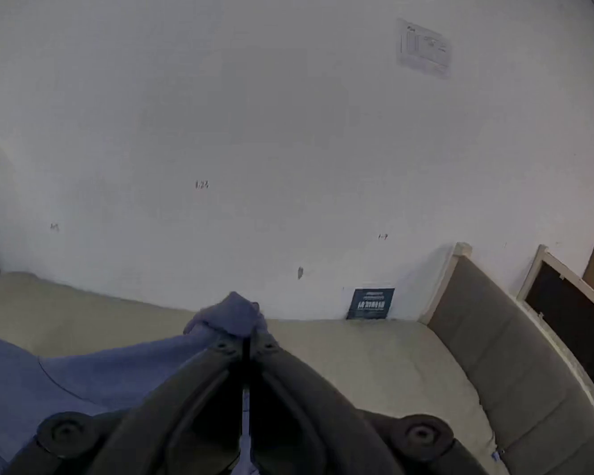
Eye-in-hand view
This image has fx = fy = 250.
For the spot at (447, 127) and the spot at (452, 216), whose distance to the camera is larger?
the spot at (452, 216)
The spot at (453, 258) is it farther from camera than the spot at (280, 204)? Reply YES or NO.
YES
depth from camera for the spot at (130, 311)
776 mm
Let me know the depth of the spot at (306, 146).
703 mm
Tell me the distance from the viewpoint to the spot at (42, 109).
491 mm
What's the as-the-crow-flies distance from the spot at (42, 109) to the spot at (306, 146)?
958 mm
